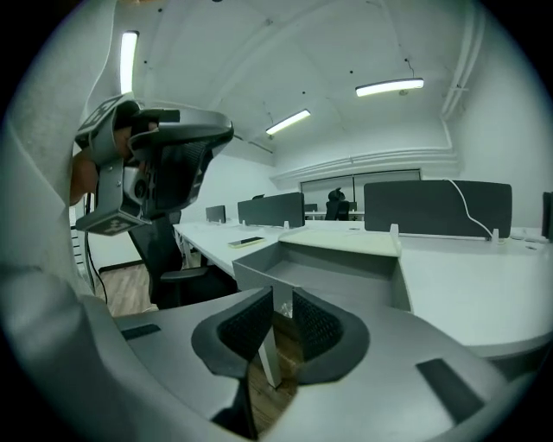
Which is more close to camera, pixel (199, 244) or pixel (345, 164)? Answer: pixel (199, 244)
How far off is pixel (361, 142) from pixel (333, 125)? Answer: Close to 0.98 m.
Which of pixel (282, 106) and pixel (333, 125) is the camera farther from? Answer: My answer is pixel (333, 125).
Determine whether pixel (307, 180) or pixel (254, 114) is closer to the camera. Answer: It's pixel (254, 114).
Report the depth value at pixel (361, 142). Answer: Its depth is about 2.63 m.
